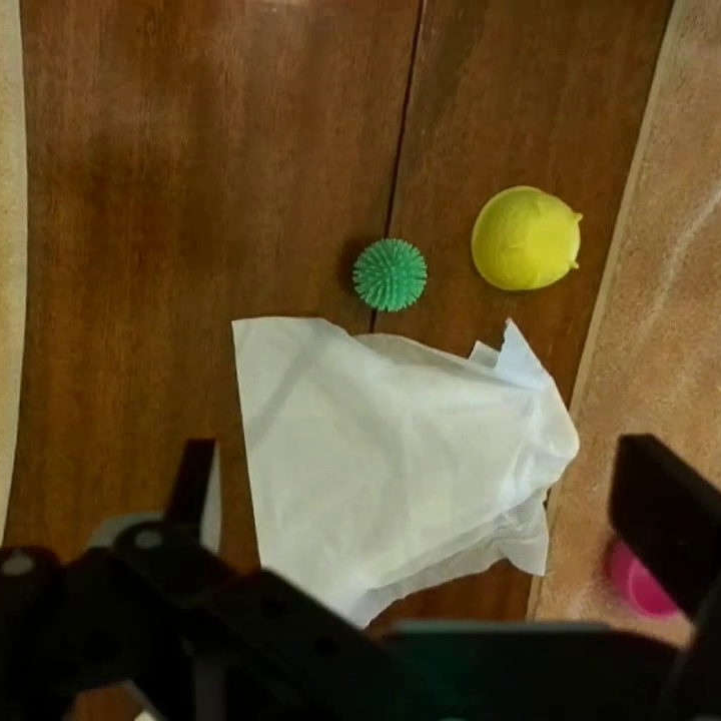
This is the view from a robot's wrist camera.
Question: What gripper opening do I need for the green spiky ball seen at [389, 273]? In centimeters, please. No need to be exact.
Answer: around 4 cm

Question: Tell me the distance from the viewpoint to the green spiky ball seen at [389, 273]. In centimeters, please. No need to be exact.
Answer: around 39 cm

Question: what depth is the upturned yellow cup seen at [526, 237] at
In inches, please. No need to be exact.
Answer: around 16 in

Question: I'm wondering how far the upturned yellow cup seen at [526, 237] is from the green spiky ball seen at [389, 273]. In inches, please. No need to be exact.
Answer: around 3 in

